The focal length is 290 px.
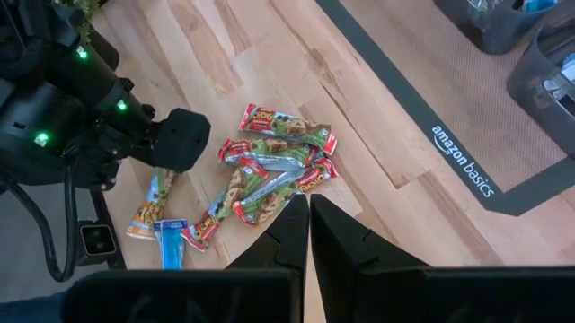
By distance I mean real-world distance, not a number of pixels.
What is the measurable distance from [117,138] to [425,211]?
1.089 ft

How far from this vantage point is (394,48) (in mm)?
370

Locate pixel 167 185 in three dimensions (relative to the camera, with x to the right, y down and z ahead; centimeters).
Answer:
(-15.8, 3.5, 39.2)

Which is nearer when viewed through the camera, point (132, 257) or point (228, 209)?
point (228, 209)

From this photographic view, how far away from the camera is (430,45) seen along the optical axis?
35.8cm

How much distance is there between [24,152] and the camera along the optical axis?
0.726ft

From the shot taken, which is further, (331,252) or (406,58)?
(406,58)

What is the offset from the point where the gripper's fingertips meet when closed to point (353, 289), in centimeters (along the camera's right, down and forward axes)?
(0.4, 1.0, -4.6)

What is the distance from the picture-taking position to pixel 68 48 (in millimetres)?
240

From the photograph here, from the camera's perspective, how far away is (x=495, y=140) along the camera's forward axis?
1.032 ft

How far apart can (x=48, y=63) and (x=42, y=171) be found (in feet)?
0.287

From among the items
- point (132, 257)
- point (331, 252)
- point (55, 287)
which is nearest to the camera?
point (331, 252)

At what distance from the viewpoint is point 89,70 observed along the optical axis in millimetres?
257

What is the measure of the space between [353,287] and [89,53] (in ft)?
0.974

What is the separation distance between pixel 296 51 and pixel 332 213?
14.23 inches

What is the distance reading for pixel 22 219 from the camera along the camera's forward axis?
63.32 inches

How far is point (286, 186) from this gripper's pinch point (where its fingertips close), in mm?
240

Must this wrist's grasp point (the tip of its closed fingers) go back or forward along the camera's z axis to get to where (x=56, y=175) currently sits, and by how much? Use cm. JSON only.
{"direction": "forward", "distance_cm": 13.4}

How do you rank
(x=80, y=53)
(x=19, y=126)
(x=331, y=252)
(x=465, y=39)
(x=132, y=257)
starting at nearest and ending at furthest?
(x=331, y=252), (x=19, y=126), (x=80, y=53), (x=465, y=39), (x=132, y=257)

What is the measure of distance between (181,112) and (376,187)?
234mm

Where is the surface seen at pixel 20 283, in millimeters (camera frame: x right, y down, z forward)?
(-1372, 647, 1502)

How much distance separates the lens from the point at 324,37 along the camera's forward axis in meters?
0.402

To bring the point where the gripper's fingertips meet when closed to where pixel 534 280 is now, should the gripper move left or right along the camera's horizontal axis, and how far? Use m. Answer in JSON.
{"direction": "right", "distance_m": 0.020}

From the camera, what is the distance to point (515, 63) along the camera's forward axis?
12.86 inches

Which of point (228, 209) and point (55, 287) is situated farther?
point (55, 287)

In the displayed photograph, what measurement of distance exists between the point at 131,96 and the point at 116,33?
30.2 centimetres

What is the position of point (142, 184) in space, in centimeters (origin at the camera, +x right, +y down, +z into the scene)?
(-21.0, 3.7, 42.7)
